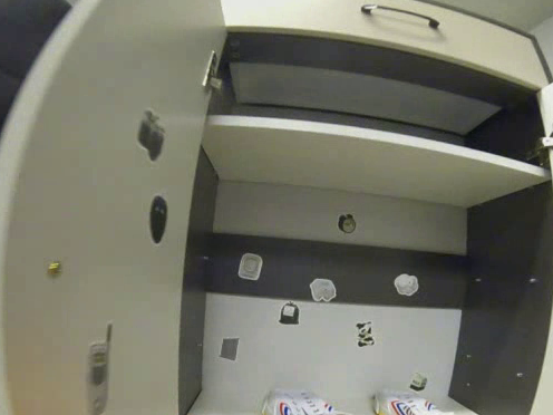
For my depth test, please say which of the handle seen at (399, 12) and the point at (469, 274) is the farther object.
point at (469, 274)
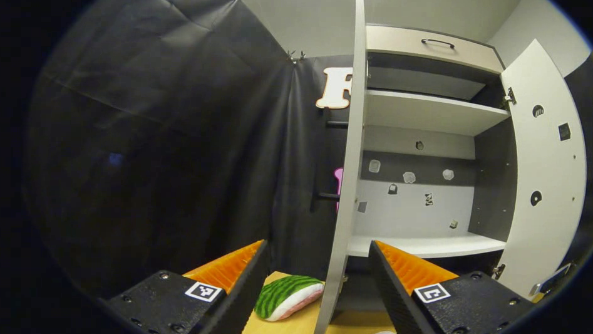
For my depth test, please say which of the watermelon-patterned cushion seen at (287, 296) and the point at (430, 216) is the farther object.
point at (430, 216)
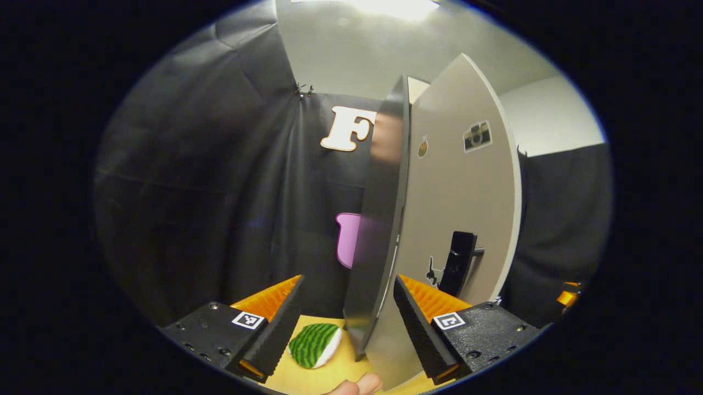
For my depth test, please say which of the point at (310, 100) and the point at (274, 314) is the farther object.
point at (310, 100)
